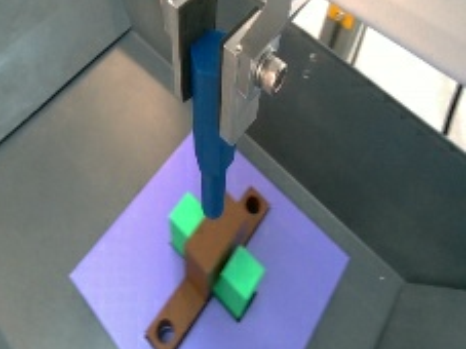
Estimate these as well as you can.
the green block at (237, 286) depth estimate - 30.3 centimeters
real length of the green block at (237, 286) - 5.5 centimeters
